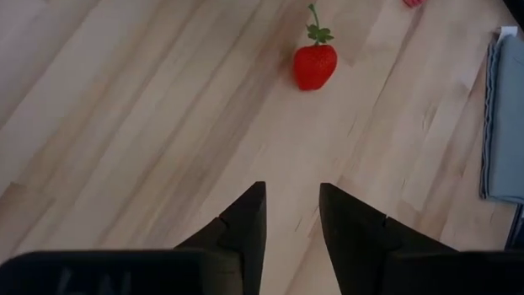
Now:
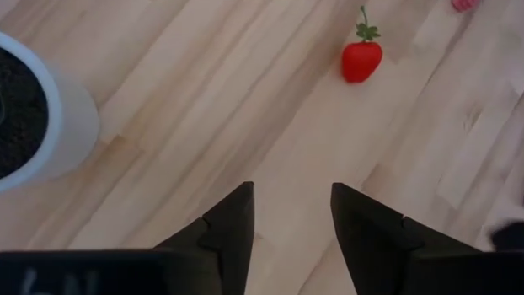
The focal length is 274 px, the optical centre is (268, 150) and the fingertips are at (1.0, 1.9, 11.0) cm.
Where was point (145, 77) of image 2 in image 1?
[47, 103]
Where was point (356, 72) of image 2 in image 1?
[311, 79]
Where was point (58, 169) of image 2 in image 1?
out of view
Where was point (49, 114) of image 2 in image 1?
out of view
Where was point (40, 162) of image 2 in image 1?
out of view
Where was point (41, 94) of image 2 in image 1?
out of view
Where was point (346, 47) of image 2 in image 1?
[298, 51]
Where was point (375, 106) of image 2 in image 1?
[334, 114]
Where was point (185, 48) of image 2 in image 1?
[102, 60]
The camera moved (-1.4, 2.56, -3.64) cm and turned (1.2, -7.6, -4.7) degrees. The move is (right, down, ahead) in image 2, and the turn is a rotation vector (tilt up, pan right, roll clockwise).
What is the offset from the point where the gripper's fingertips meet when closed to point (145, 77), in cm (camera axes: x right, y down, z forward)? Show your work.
In image 1: (47, 103)
Lens distortion: small
Corrected for the turn = (47, 103) rotated by (-1.2, 7.6, 4.7) degrees = (106, 98)
Shift in x = 106 − 145 = -39 px
Pixels from centre = 106 − 268 = -162 px
Depth = (focal length × move right − pixels from centre × move ahead) ÷ shift = (274 × (-1.4) − (-162) × (-3.64)) ÷ (-39) = (-383.6 − 589.68) ÷ (-39) = -973.28 ÷ (-39) = 25.0 cm
Right of the camera = (x − centre x) × depth ÷ focal length = (145 − 268) × 25.0 ÷ 274 = -11.2 cm
Down from the camera = (y − centre y) × depth ÷ focal length = (77 − 150) × 25.0 ÷ 274 = -6.7 cm
From the fingertips = (right, down, depth) − fingertips = (-11.2, -6.7, 25.0) − (1.0, 1.9, 11.0) = (-12.2, -8.6, 14.0) cm
Between the fingers? no
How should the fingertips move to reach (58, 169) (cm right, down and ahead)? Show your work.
In image 1: out of view, so can't triangulate
Estimated depth ≈ 19.5 cm
Right of the camera ≈ -15.2 cm
Down from the camera ≈ 1.4 cm
From the fingertips = (right, down, depth) − fingertips = (-15.2, 1.4, 19.5) − (1.0, 1.9, 11.0) = (-16.2, -0.5, 8.5) cm
Between the fingers? no
